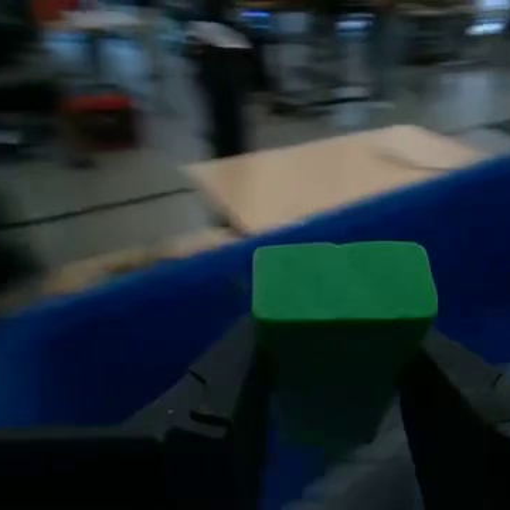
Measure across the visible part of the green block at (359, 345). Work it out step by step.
Actual size ≈ 2.8 cm
Edge pixels: (262, 345), (418, 345)
Apparent size = 418 - 262 = 156 px
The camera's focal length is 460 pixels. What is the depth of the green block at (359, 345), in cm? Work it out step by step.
Depth = focal length · actual size / apparent size = 460 · 2.8 / 156 = 8.3 cm
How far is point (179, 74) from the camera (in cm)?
381.2
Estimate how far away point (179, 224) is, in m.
2.434
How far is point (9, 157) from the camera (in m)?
3.326
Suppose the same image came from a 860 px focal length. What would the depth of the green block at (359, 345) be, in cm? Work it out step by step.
Depth = focal length · actual size / apparent size = 860 · 2.8 / 156 = 15.4 cm
